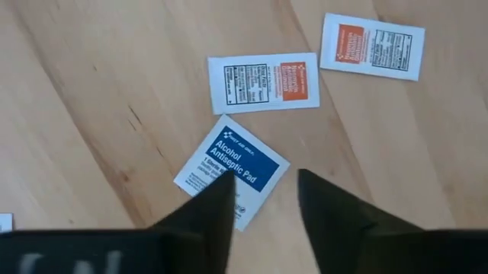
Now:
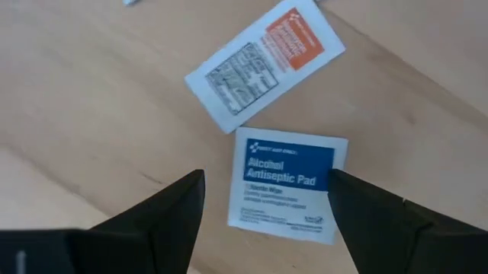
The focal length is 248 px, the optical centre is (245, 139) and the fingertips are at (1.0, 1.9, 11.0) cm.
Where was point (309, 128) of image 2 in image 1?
[270, 142]
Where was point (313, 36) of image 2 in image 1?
[305, 86]
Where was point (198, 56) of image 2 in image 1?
[226, 51]
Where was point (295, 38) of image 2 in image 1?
[294, 80]
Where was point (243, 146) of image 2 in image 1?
[220, 129]
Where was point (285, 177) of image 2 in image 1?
[236, 167]
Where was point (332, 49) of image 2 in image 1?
[311, 101]
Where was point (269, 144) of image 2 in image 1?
[238, 138]
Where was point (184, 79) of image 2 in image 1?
[207, 59]
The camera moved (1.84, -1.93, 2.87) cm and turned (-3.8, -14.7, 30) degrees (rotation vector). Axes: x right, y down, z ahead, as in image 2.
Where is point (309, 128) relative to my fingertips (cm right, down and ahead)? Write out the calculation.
In image 1: (270, 142)
Lens distortion: small
With the camera's turn undone = (270, 142) rotated by (3.8, 14.7, -30) degrees = (328, 95)
Parallax in y = 95 - 128 = -33 px
Pixels from centre = 95 - 139 = -44 px
Depth = (focal length · move down - pixels from centre · move ahead) / parallax = (248 · (-1.93) - (-44) · 2.87) / (-33) = (-478.64 - (-126.28)) / (-33) = -352.36 / (-33) = 10.7 cm
Right of the camera = (x - centre x) · depth / focal length = (309 - 245) · 10.7 / 248 = 2.8 cm
Down from the camera = (y - centre y) · depth / focal length = (128 - 139) · 10.7 / 248 = -0.5 cm
From the fingertips = (right, down, depth) - fingertips = (2.8, -0.5, 10.7) - (1.0, 1.9, 11.0) = (1.8, -2.4, -0.3) cm
Between the fingers? no
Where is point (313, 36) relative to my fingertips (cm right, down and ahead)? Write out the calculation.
In image 1: (305, 86)
Lens distortion: small
With the camera's turn undone = (305, 86) rotated by (3.8, 14.7, -30) degrees = (333, 21)
Parallax in x = 333 - 313 = 20 px
Pixels from centre = 333 - 245 = 88 px
Depth = (focal length · move right - pixels from centre · move ahead) / parallax = (248 · 1.84 - 88 · 2.87) / 20 = (456.32 - 252.56) / 20 = 203.76 / 20 = 10.2 cm
Right of the camera = (x - centre x) · depth / focal length = (313 - 245) · 10.2 / 248 = 2.8 cm
Down from the camera = (y - centre y) · depth / focal length = (36 - 139) · 10.2 / 248 = -4.2 cm
From the fingertips = (right, down, depth) - fingertips = (2.8, -4.2, 10.2) - (1.0, 1.9, 11.0) = (1.8, -6.1, -0.8) cm
Between the fingers? no
